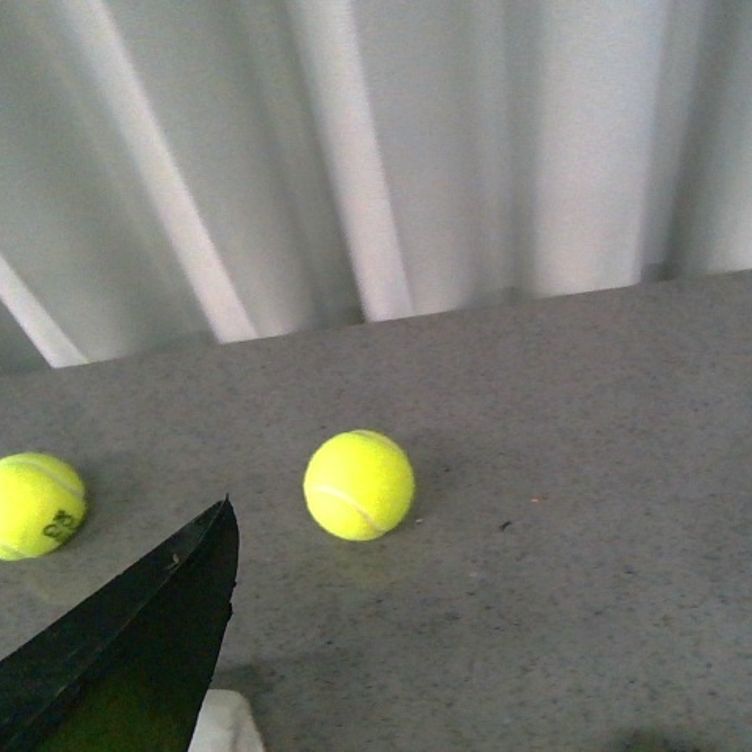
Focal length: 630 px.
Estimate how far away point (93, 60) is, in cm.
40.7
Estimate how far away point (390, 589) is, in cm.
37.9
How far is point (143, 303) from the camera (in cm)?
58.1
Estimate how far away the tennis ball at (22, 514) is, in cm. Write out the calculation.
Actual size ≈ 6.6 cm
Edge pixels: (14, 456), (29, 557)
Apparent size = √((29 − 14)² + (557 − 456)²) = 102 px
Distance from the camera = focal length × actual size / apparent size = 630 × 6.6 / 102 = 40.8 cm
